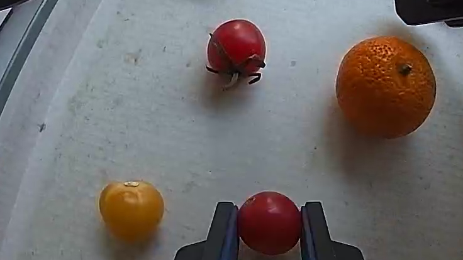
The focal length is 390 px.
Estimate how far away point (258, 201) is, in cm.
11.7
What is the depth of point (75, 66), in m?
0.15
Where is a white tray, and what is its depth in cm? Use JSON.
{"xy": [453, 213], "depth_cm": 13.8}
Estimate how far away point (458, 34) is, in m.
0.17
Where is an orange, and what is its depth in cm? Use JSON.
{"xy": [386, 88], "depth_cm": 12.2}
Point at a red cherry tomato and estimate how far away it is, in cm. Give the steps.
Position in the image: (267, 218)
Edge pixels: (269, 191), (269, 254)
Size in the image = 254 - 191 = 63 px
Physical size ≈ 2.0 cm
Distance = focal length * physical size / size in the image = 390 * 2.0 / 63 = 12.4 cm
